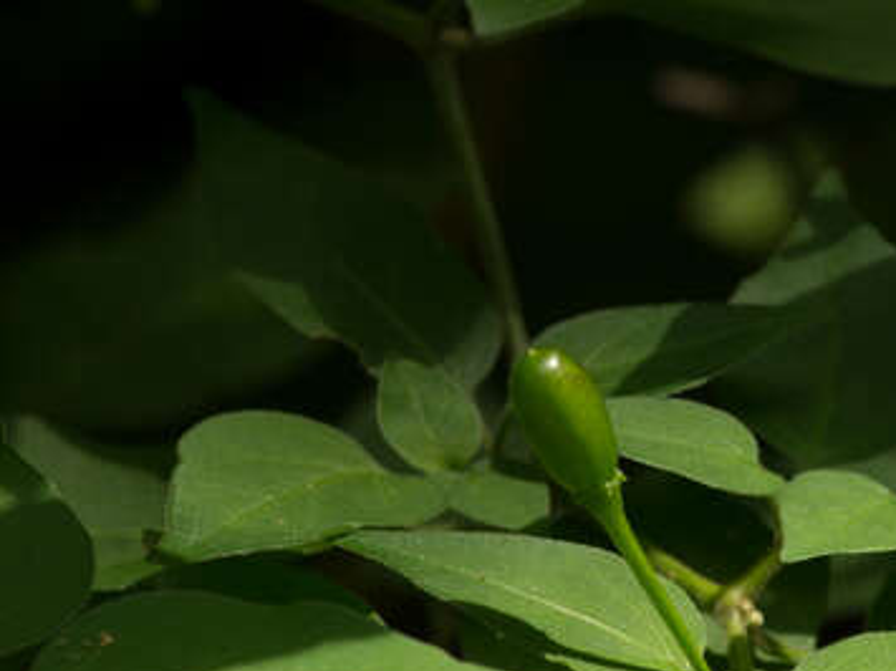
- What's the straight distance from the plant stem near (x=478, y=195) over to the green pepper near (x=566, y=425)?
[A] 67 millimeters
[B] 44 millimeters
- [A] 67 millimeters
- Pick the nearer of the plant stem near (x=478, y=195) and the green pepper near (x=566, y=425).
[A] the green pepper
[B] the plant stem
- [A] the green pepper
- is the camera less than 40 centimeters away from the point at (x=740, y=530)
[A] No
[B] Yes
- [B] Yes
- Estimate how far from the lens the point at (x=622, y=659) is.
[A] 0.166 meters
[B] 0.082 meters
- [A] 0.166 meters
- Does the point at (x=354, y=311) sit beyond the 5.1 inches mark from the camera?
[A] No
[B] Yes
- [B] Yes
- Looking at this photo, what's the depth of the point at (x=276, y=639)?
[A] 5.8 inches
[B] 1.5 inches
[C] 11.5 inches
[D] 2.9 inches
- [A] 5.8 inches
